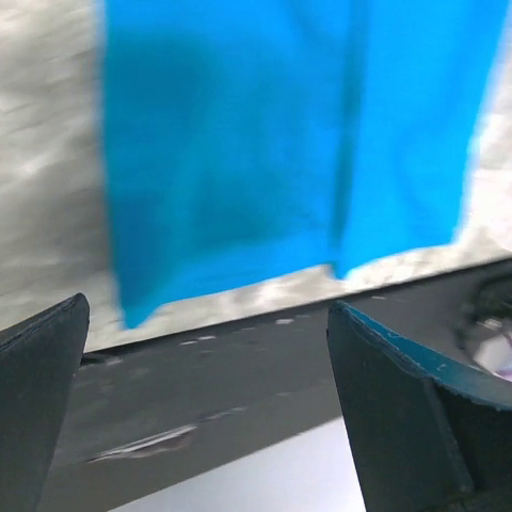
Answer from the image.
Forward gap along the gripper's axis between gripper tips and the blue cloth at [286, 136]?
Approx. 0.087m.
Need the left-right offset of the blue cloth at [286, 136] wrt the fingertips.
0.035m right.
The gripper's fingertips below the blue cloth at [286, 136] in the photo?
Yes.
